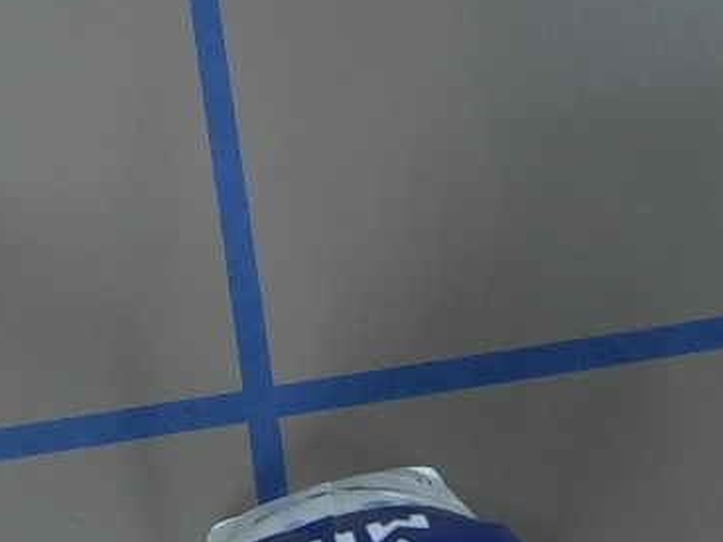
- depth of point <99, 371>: 295mm
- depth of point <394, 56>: 313mm
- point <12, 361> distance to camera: 294mm
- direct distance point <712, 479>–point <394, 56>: 171mm
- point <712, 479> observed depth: 299mm
